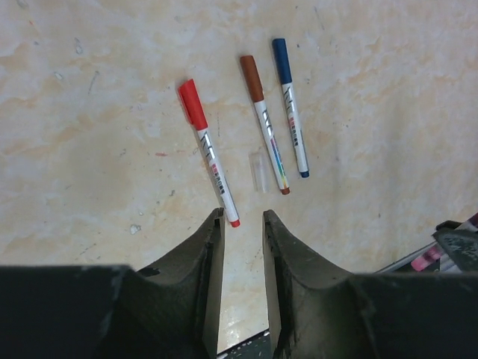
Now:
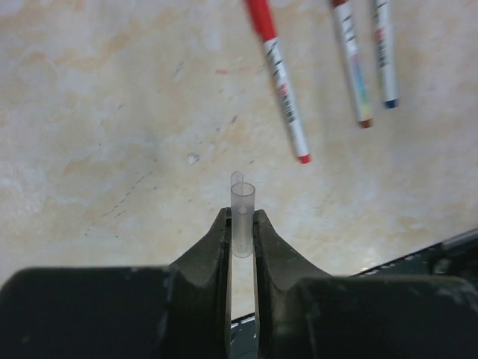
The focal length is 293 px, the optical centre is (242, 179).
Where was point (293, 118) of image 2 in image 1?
[223, 191]
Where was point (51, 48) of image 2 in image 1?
[2, 140]
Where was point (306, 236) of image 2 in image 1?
[240, 289]
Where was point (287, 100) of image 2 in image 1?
[217, 176]
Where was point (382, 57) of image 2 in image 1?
[296, 138]
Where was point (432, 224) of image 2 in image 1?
[347, 267]
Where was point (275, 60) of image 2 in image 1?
[208, 144]
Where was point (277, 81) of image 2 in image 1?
[209, 160]
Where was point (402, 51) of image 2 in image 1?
[310, 133]
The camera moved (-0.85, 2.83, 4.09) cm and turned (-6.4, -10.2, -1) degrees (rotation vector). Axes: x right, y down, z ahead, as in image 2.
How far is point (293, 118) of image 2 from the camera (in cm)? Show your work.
In image 1: (223, 191)
Lens distortion: small
Without the rotation = (223, 191) rotated by (6.4, 10.2, 1) degrees = (275, 158)
Parallax in y = 158 − 118 = 40 px
Pixels from centre = 158 − 179 = -21 px
Depth = (focal length × move down − pixels from centre × move ahead) ÷ parallax = (293 × 2.83 − (-21) × 4.09) ÷ 40 = (829.19 − (-85.89)) ÷ 40 = 915.08 ÷ 40 = 22.9 cm
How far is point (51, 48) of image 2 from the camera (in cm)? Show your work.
In image 1: (2, 140)
Lens distortion: small
Without the rotation = (2, 140) rotated by (6.4, 10.2, 1) degrees = (76, 109)
Parallax in y = 109 − 48 = 61 px
Pixels from centre = 109 − 179 = -70 px
Depth = (focal length × move down − pixels from centre × move ahead) ÷ parallax = (293 × 2.83 − (-70) × 4.09) ÷ 61 = (829.19 − (-286.3)) ÷ 61 = 1115.49 ÷ 61 = 18.3 cm
